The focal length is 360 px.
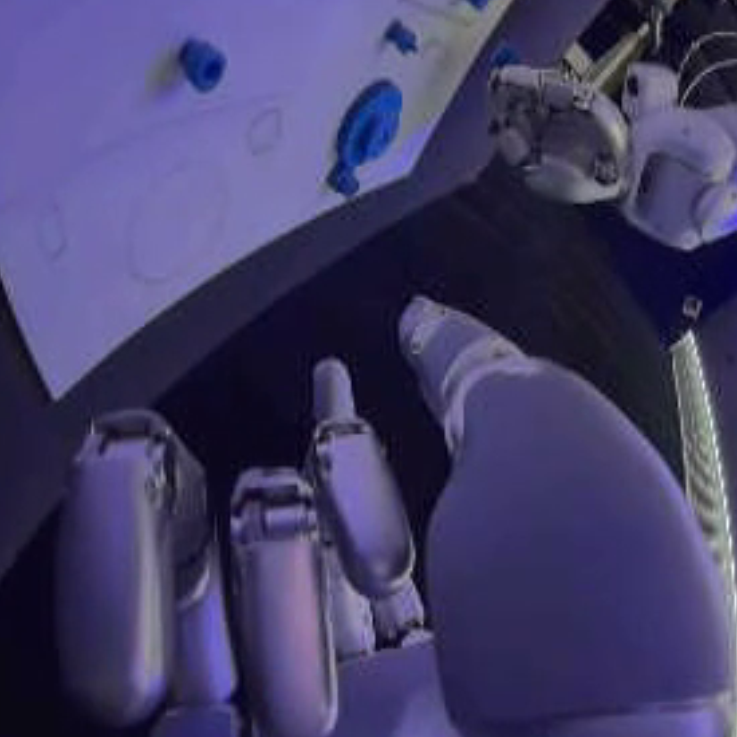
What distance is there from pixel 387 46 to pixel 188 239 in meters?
0.161

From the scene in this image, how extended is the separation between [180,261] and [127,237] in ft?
0.160

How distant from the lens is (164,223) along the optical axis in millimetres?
176

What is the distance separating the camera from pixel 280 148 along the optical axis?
8.48 inches

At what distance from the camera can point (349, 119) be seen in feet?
0.793

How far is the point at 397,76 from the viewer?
9.96 inches

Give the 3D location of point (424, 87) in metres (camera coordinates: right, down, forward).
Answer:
(0.042, -0.205, 0.293)

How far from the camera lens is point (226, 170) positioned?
190 mm

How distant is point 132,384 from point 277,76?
0.195m

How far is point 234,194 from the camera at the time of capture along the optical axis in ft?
0.688

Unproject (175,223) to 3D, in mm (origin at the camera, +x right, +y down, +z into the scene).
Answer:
(-107, -65, 184)

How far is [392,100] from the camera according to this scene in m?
0.249

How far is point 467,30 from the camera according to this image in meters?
0.264

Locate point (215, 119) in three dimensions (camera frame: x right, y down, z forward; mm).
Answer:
(-77, -98, 159)

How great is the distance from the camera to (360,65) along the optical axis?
0.696ft

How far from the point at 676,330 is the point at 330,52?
9.894 ft
